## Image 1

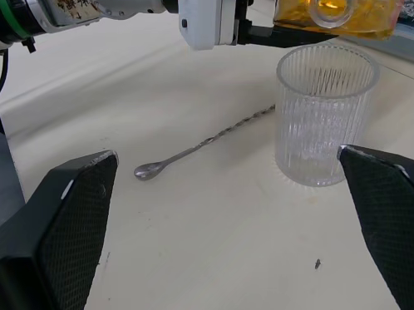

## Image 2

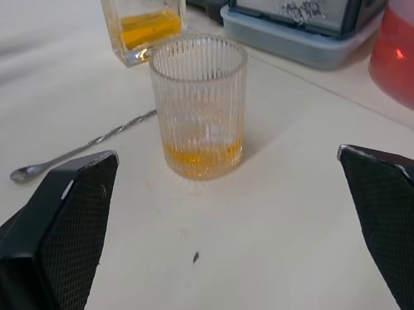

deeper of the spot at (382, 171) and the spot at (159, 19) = spot at (159, 19)
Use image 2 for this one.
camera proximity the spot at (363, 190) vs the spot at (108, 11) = spot at (363, 190)
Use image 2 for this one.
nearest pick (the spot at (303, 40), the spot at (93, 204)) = spot at (93, 204)
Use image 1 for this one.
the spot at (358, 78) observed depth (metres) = 0.236
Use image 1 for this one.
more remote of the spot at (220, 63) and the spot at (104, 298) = spot at (220, 63)
